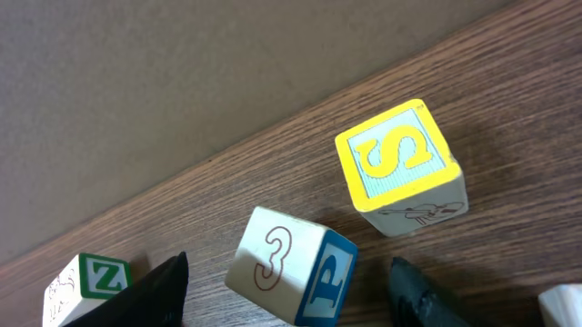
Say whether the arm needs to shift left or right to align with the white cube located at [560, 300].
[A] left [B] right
B
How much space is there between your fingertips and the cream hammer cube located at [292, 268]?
9 mm
